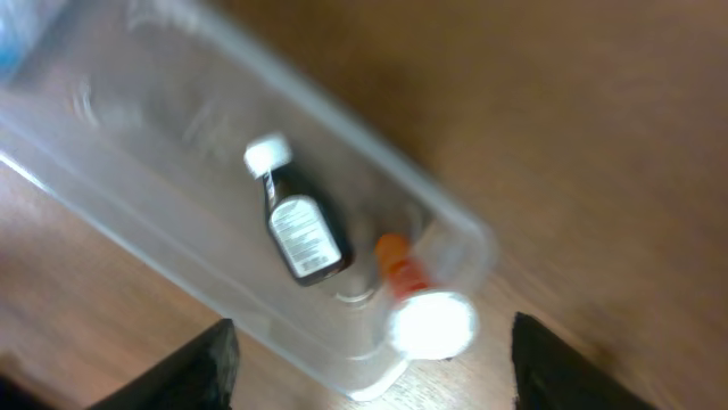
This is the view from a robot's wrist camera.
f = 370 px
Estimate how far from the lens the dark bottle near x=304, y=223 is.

About 10.5 inches.

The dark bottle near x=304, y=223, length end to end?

About 4.4 inches.

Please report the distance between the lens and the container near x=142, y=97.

About 11.4 inches.

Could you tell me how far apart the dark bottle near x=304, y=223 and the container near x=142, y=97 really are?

About 6.5 inches.

